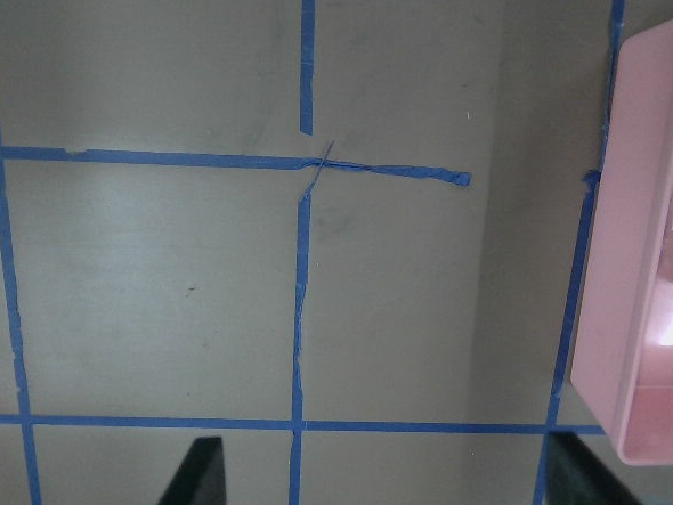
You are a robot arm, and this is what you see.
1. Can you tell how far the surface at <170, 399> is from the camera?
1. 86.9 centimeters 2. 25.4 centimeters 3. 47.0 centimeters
3. 47.0 centimeters
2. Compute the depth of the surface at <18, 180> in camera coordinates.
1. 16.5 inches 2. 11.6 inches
1. 16.5 inches
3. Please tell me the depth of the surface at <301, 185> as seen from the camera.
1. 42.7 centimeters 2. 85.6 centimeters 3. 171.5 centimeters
1. 42.7 centimeters
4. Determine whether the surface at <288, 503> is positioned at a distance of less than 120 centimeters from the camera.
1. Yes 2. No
1. Yes
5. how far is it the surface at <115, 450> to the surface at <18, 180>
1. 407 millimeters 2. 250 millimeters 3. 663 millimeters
2. 250 millimeters
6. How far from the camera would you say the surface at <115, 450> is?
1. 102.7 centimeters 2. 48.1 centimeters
2. 48.1 centimeters
